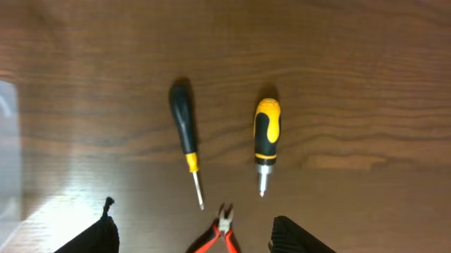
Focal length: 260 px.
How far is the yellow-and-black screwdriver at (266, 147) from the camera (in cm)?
29.7
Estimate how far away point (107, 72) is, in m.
0.278
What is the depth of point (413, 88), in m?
0.333
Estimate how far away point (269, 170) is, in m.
0.302
